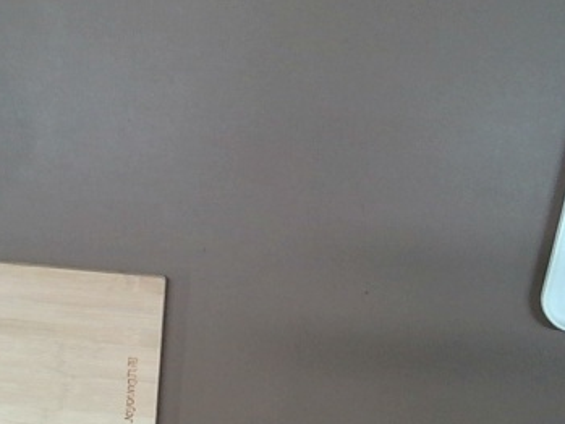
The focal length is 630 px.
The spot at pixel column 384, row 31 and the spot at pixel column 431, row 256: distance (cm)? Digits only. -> 22.2
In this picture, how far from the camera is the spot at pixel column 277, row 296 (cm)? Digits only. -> 63.4
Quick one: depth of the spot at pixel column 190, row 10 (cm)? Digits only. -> 60.8
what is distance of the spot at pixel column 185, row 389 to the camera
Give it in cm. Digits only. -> 63.1
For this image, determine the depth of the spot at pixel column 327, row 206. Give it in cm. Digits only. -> 63.3
